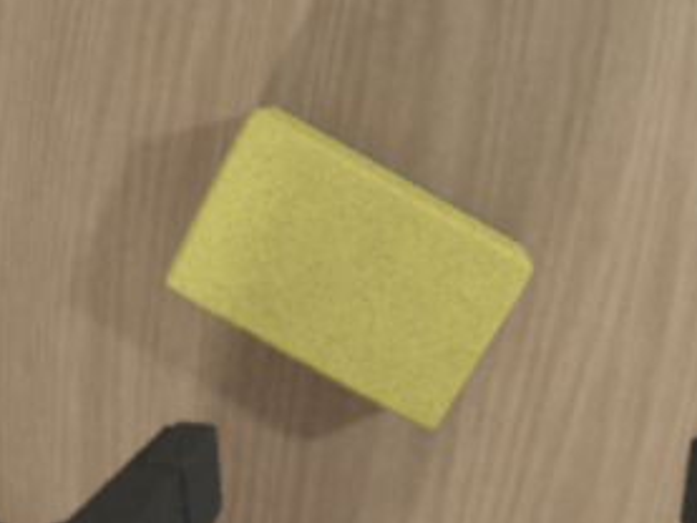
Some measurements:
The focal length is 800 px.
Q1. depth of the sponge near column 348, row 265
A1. 24.6 centimeters

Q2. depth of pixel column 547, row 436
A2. 28.9 centimeters

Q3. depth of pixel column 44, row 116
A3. 28.4 centimeters

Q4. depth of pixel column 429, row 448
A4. 29.5 centimeters

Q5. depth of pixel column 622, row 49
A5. 25.6 centimeters

